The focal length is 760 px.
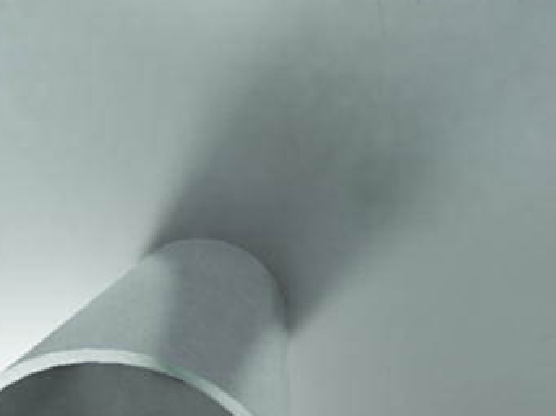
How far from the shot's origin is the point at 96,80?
0.880ft

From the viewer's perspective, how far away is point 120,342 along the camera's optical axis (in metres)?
0.179

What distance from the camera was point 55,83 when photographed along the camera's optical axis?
0.886 feet

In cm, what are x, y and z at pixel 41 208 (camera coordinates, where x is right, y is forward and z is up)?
(-8.7, 28.5, 0.0)

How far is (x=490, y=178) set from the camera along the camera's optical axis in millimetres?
264

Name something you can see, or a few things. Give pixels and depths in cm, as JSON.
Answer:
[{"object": "cup", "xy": [136, 411], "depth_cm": 27.4}]

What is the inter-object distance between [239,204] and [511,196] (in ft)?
0.318

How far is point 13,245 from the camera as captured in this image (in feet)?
0.954

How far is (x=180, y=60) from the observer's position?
10.35 inches

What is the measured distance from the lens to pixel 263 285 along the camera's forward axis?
0.263 metres

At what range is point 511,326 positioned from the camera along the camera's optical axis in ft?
0.920

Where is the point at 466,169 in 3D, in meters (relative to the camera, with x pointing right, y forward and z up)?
(0.066, 0.264, 0.014)

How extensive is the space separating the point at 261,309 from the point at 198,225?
0.053 meters
